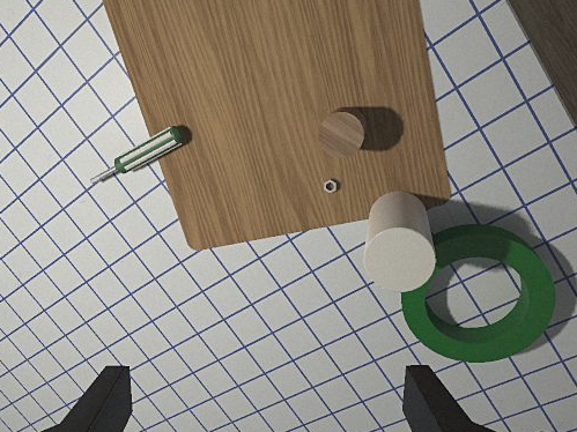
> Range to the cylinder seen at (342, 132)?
Its depth is about 12.9 inches.
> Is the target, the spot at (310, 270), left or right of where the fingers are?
Hmm, right.
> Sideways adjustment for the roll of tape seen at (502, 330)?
Should be 7.4 inches to the right.
